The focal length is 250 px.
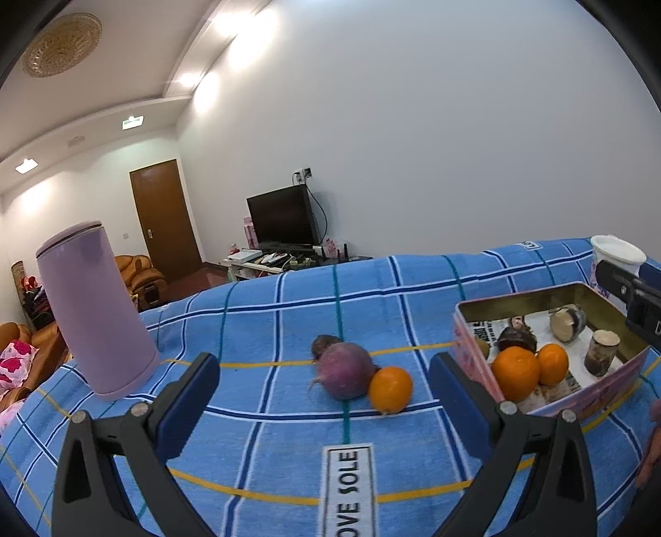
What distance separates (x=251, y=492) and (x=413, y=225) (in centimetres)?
140.5

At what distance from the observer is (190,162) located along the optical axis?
324.6cm

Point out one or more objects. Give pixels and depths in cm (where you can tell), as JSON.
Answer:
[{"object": "upright lilac flask", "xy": [93, 309]}, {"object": "loose orange", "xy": [391, 389], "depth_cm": 18.0}, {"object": "open tin", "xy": [613, 376]}, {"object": "purple round vegetable", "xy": [344, 369], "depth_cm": 19.6}]

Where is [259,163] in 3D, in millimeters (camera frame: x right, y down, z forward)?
(-580, -1084, 2067)

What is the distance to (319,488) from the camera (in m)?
0.130

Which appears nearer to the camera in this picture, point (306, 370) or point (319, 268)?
point (306, 370)

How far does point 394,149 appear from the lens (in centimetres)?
120.8

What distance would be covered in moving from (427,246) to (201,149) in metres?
3.157

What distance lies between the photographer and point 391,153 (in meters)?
1.233

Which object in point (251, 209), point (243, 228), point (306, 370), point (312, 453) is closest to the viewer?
point (312, 453)

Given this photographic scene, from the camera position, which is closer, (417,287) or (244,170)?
(417,287)

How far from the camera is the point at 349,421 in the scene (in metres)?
0.186

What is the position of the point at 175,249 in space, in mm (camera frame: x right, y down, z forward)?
(-2530, -566, 3798)

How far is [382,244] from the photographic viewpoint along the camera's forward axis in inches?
60.25

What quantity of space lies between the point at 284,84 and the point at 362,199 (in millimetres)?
1138

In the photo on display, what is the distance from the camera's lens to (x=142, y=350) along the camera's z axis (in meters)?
0.280

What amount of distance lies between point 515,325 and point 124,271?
3.946 metres

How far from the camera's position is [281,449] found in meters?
0.167
